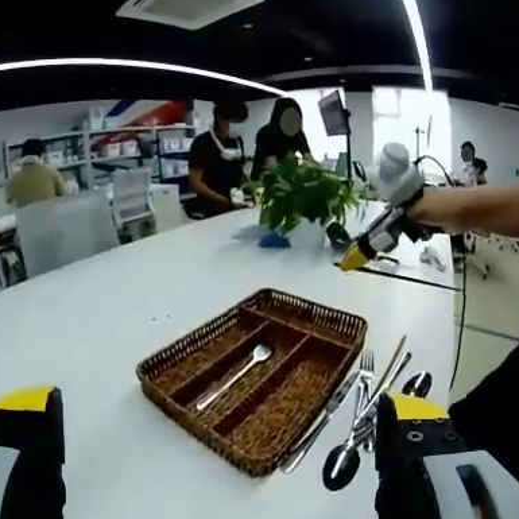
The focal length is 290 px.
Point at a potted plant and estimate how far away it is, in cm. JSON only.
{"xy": [305, 197], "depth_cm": 85.4}
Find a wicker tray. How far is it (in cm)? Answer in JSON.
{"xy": [266, 411], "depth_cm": 37.1}
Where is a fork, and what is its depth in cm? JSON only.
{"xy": [367, 359], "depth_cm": 45.0}
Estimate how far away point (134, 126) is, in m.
5.255
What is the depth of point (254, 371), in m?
0.457
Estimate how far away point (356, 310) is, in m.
0.601
